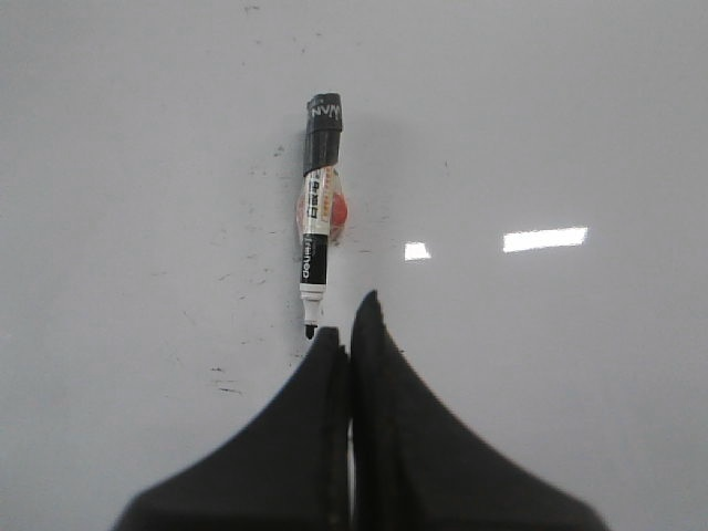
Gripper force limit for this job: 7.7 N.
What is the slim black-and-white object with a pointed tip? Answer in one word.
marker
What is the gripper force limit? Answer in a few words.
7.7 N
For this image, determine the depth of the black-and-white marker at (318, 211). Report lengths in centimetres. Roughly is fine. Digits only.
30
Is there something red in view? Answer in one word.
Yes
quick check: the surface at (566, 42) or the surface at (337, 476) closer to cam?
surface at (337, 476)
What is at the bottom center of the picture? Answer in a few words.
dark gripper fingers
